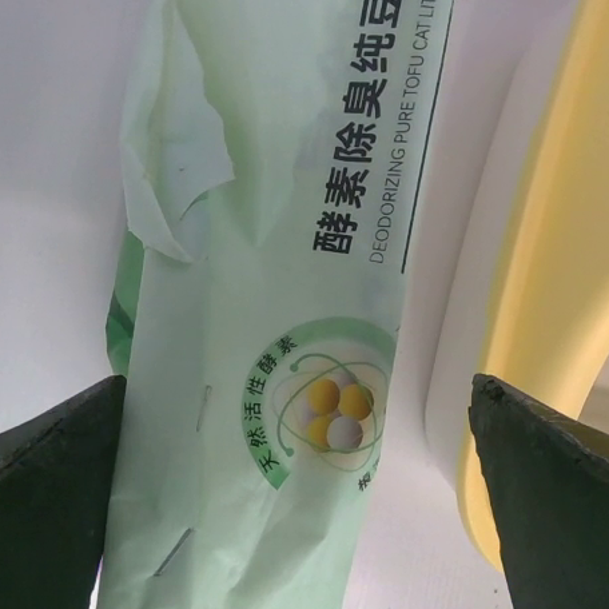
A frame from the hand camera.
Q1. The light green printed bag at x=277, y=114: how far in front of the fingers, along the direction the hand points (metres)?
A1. 0.034

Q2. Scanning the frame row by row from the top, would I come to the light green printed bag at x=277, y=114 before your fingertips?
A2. yes

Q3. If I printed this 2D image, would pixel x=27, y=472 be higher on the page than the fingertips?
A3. no

